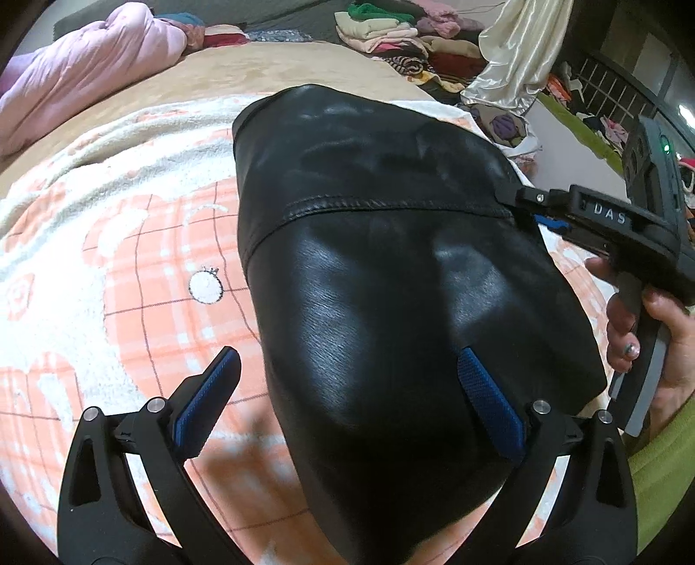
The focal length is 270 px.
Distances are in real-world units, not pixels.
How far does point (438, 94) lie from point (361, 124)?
4.955ft

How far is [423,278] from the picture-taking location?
10.9cm

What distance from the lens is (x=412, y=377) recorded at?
8.9 cm

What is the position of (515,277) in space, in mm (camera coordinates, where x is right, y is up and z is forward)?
(88, 0, 120)

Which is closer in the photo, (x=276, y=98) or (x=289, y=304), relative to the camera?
(x=289, y=304)

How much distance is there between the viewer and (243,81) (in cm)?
46.7

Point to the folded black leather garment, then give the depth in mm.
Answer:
(391, 269), 106 mm

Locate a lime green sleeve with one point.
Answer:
[664,460]

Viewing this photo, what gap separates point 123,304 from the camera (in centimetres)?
14.7

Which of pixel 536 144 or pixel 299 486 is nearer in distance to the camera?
pixel 299 486

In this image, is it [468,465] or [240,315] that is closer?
[468,465]

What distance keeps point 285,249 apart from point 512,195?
0.155 m

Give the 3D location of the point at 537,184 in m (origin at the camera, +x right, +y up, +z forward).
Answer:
(1.220, 0.595, 1.304)

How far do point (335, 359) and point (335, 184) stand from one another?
7.9cm

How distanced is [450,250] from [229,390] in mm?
117

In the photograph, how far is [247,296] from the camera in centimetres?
17.7

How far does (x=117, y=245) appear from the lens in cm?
17.1

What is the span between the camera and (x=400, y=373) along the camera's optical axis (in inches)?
3.49

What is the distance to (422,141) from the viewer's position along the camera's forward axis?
0.521 feet
